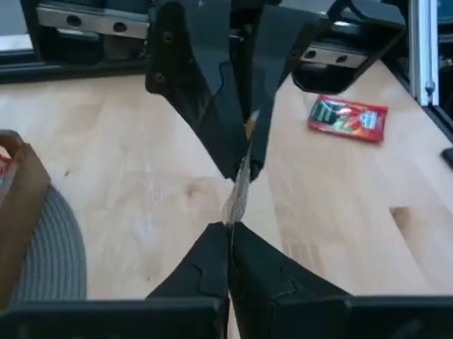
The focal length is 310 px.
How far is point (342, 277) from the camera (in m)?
0.221
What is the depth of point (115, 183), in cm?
30.2
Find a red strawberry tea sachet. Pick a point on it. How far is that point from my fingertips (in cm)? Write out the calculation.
Where the fingertips would meet: at (222, 230), depth ≈ 11.0 cm
Red strawberry tea sachet: at (342, 118), depth ≈ 33.4 cm
Ahead = object depth - fingertip depth = 33.4 - 11.0 = 22.4 cm
Right of the fingertips ≈ 15.1 cm
Down from the fingertips ≈ -8.2 cm
Total distance = √(ahead² + right² + down²) = √(22.4² + 15.1² + (-8.2)²) = 28.2 cm
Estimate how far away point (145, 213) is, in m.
0.274
